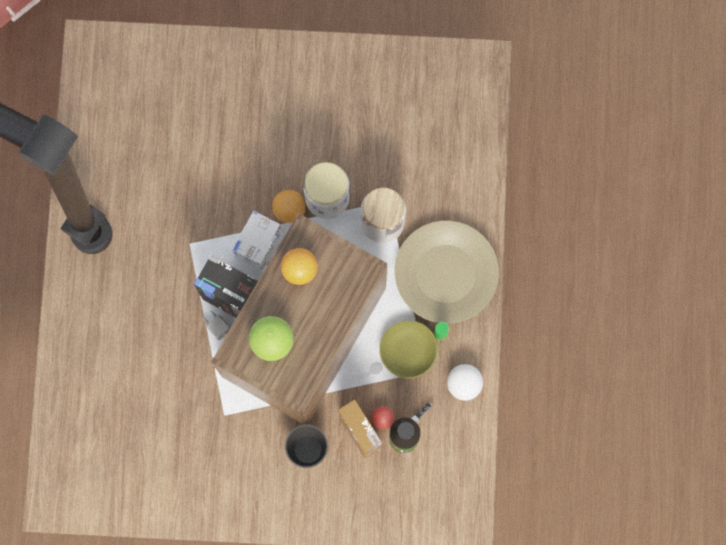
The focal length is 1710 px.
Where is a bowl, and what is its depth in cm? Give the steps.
Location: (408, 349)
Opposite edges: (379, 349), (436, 349)
Apparent size = 436 - 379 = 57 px
True size: about 10.8 cm
Depth = focal length * true size / apparent size = 1710 * 10.8 / 57 = 324.0 cm
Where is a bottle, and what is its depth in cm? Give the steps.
Location: (404, 435)
Opposite edges: (389, 435), (419, 435)
Apparent size = 419 - 389 = 30 px
True size: about 5.4 cm
Depth = focal length * true size / apparent size = 1710 * 5.4 / 30 = 307.8 cm
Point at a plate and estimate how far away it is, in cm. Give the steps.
Location: (446, 272)
Opposite edges: (395, 272), (497, 272)
Apparent size = 497 - 395 = 102 px
True size: about 19.6 cm
Depth = focal length * true size / apparent size = 1710 * 19.6 / 102 = 328.6 cm
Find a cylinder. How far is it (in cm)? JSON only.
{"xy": [441, 331], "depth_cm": 320.5}
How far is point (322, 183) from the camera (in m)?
3.189
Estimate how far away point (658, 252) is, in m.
4.065
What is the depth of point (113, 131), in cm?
333.8
